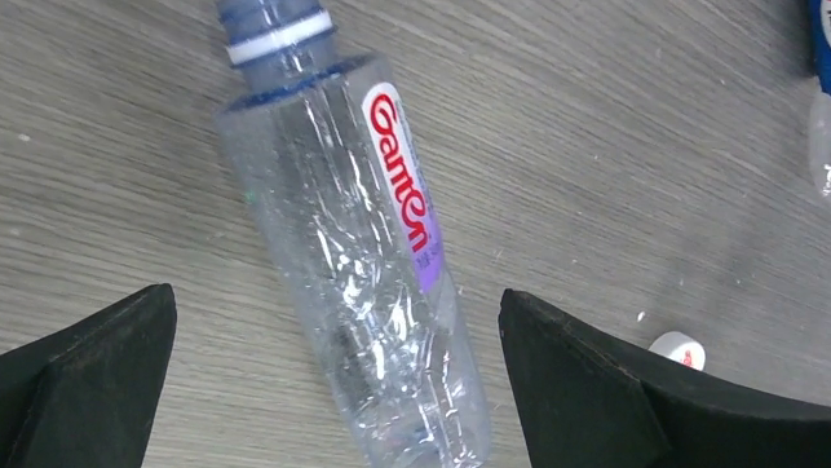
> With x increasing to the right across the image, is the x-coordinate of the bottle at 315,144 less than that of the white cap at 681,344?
Yes.
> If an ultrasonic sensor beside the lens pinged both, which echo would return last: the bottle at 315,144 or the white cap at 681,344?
The white cap.
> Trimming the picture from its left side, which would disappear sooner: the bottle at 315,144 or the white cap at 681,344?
The bottle.
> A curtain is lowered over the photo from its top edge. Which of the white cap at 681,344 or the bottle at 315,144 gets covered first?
The bottle.
